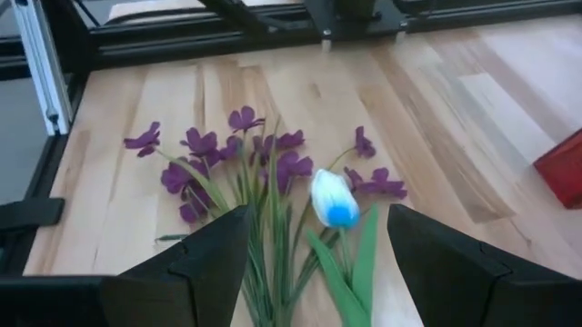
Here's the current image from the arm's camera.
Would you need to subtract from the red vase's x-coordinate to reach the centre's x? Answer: yes
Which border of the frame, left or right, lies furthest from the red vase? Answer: left
